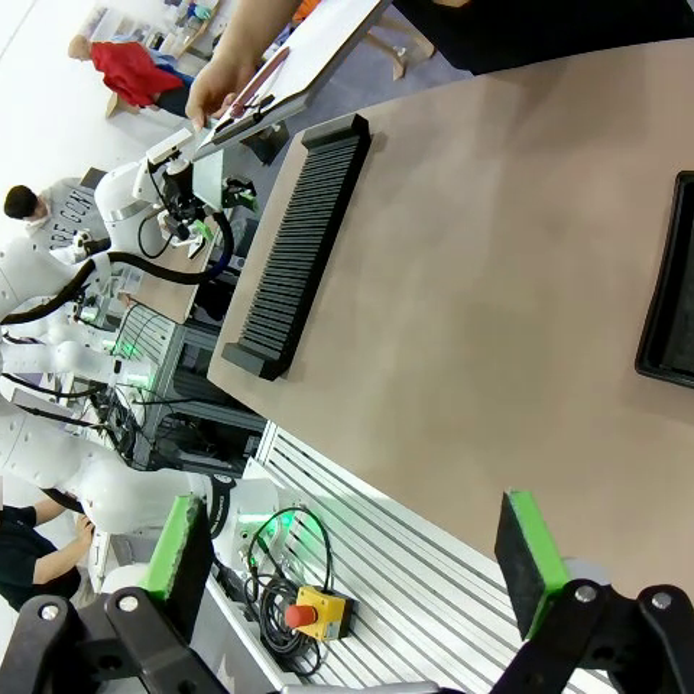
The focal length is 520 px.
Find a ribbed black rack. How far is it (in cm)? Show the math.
Pixel: (263, 350)
Opposite edges: (250, 372), (348, 116)
Apparent span = sqrt((348 - 250)^2 + (372 - 116)^2) = 274 px
Physical span: about 48.0 cm
Distance from the camera = focal length * physical span / apparent span = 520 * 48.0 / 274 = 91.1 cm
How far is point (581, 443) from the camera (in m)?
0.429
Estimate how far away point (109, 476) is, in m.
0.806
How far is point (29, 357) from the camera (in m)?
1.816
